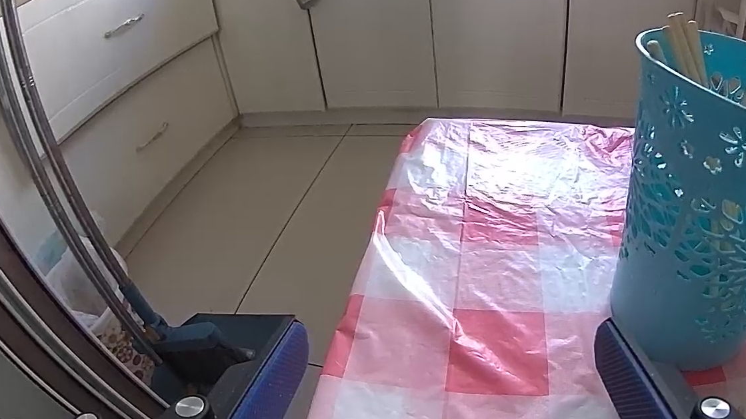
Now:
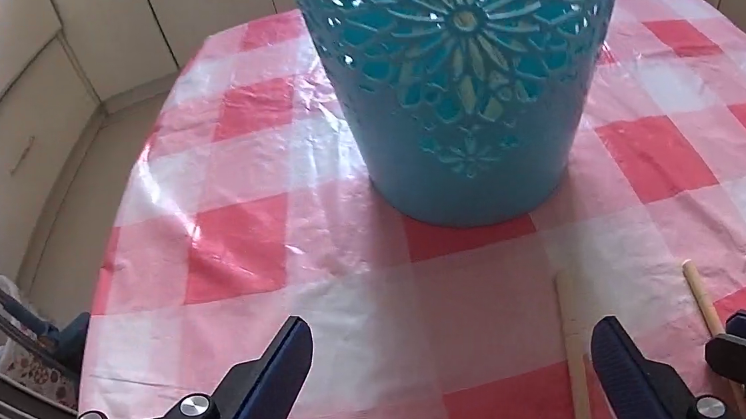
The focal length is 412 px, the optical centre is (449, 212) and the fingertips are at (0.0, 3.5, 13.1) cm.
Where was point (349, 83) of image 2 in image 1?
[667, 266]
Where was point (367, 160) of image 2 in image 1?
[617, 303]
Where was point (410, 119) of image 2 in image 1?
[701, 303]
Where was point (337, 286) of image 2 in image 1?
[591, 401]
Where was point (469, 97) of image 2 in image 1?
[744, 299]
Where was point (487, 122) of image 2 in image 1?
[743, 314]
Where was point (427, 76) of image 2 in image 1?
[731, 284]
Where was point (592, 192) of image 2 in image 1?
out of view
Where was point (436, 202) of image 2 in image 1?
[674, 351]
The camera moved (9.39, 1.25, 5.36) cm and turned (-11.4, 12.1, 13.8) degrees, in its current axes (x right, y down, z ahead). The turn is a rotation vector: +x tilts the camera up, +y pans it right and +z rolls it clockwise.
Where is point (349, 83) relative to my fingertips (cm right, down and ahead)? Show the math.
In image 1: (667, 266)
Lens distortion: too large to triangulate
Depth: about 12.7 cm
Right of the camera: about -3.3 cm
Down from the camera: about -4.2 cm
Offset = (right, down, depth) - fingertips = (-3.3, -4.2, 12.7) - (0.0, 3.5, 13.1) = (-3.3, -7.7, -0.4) cm
Between the fingers? no
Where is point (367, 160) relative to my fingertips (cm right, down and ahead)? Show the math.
In image 1: (617, 303)
Lens distortion: too large to triangulate
Depth: about 17.1 cm
Right of the camera = (x - centre x) * depth / focal length = (367 - 449) * 17.1 / 412 = -3.4 cm
Down from the camera = (y - centre y) * depth / focal length = (160 - 212) * 17.1 / 412 = -2.2 cm
Offset = (right, down, depth) - fingertips = (-3.4, -2.2, 17.1) - (0.0, 3.5, 13.1) = (-3.4, -5.7, 4.0) cm
Between the fingers? no
